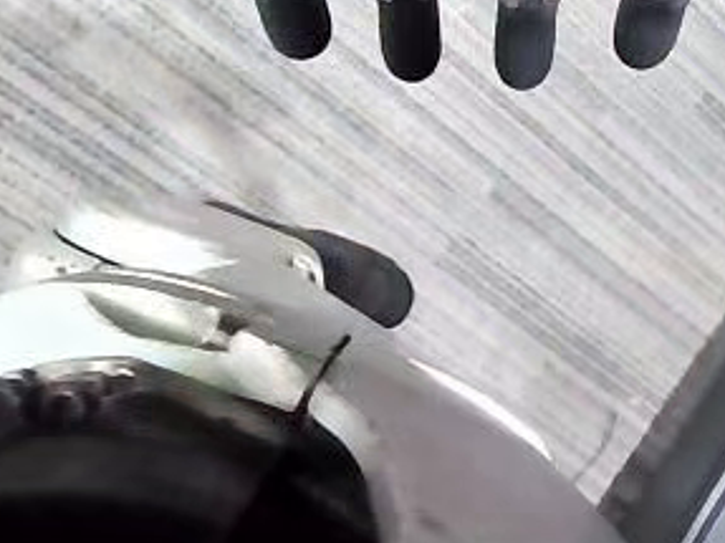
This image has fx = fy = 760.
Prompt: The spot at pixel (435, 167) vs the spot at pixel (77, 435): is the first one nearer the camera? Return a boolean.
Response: false

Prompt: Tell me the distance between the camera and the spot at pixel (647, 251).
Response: 64.0cm

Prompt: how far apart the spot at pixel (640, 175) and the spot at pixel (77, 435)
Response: 55.8cm

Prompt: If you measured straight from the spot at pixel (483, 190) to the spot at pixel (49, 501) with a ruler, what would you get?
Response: 49.7cm

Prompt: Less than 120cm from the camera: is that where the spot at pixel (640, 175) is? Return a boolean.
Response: true

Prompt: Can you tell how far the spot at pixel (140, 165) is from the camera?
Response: 58.5cm

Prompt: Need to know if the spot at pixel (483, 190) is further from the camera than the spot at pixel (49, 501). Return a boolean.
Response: true

